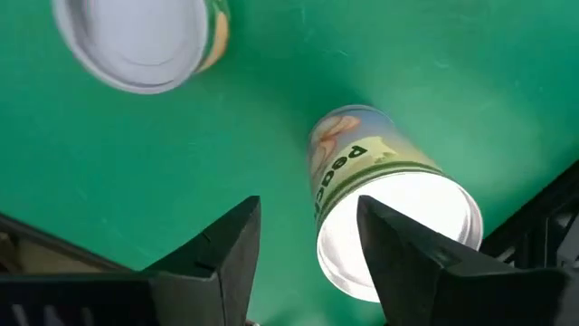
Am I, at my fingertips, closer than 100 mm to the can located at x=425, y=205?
yep
